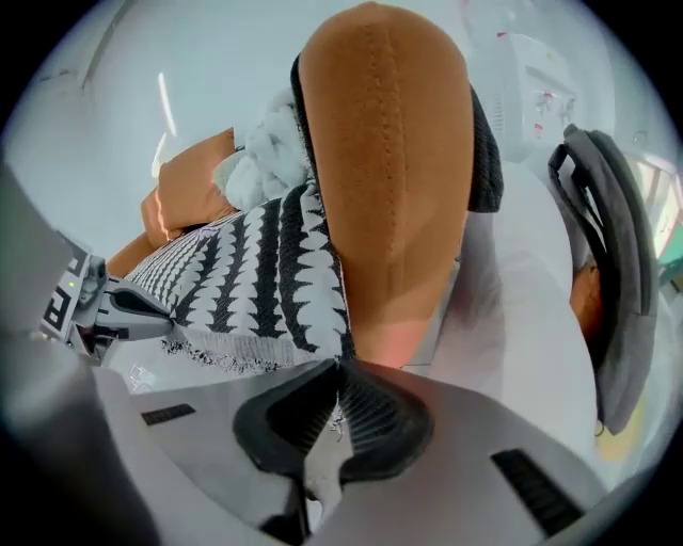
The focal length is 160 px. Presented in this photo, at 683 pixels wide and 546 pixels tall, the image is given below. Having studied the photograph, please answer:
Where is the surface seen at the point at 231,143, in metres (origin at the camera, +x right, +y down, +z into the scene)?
(-0.447, -0.545, 0.467)

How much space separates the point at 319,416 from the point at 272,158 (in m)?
0.410

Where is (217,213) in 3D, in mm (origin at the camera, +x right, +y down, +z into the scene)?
(-520, -267, 555)

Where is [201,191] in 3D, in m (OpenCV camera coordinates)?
(-0.592, -0.364, 0.508)

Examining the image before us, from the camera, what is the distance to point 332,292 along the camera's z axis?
0.390 ft

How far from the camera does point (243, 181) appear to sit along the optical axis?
367 millimetres

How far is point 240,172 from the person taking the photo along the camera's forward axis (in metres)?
0.358

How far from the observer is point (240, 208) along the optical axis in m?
0.436

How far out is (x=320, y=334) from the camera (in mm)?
114

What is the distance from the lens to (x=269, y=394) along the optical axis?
2.37 inches

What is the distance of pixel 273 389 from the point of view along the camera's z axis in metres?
0.064

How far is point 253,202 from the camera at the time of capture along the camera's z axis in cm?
36.3

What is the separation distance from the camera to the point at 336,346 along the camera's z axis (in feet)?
0.366

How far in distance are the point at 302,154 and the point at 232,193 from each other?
0.902 feet
